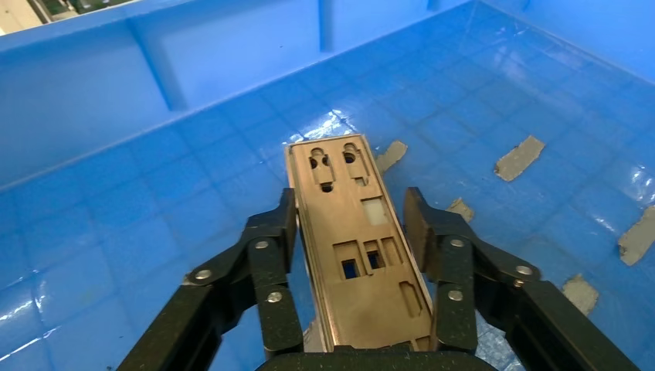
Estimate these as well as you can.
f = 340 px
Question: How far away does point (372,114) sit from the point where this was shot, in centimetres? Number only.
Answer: 23.9

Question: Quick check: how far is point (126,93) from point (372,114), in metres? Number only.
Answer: 0.157

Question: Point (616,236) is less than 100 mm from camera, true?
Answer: nope

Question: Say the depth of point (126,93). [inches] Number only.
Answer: 7.8

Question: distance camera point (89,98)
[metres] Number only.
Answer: 0.186

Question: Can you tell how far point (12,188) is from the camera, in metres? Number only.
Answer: 0.197

